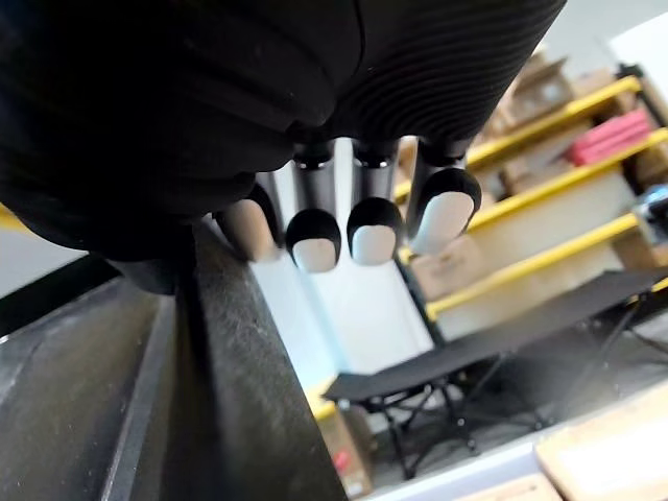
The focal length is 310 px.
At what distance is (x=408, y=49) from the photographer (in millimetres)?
61

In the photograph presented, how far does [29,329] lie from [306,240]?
0.597 feet

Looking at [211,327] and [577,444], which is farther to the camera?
[577,444]

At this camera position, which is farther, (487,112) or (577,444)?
(577,444)

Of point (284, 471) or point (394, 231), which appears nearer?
point (284, 471)

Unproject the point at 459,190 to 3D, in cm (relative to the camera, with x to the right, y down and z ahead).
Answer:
(4.2, -2.4, 10.1)

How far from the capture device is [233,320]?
0.09 m

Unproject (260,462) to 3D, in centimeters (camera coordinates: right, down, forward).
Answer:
(-1.5, 4.5, 7.2)

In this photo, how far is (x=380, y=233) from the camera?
0.11 meters

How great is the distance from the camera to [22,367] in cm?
15.6

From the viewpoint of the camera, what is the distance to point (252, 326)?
0.09 meters

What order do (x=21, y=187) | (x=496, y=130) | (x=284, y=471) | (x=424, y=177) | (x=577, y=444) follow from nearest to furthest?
(x=21, y=187)
(x=284, y=471)
(x=424, y=177)
(x=577, y=444)
(x=496, y=130)

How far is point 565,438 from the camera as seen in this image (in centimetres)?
34.6

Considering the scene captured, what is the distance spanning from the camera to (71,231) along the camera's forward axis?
64mm

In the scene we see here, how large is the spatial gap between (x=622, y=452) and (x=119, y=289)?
1.412ft

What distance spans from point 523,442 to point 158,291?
469 mm

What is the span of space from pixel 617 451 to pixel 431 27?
0.41 metres

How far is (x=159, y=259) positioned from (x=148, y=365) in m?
0.03

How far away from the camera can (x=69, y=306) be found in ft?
0.55

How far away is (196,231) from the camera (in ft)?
0.30

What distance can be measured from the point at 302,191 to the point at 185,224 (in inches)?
1.95

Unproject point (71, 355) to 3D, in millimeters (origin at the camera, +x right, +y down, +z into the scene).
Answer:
(-107, 38, 131)

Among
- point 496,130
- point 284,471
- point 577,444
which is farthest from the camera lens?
point 496,130
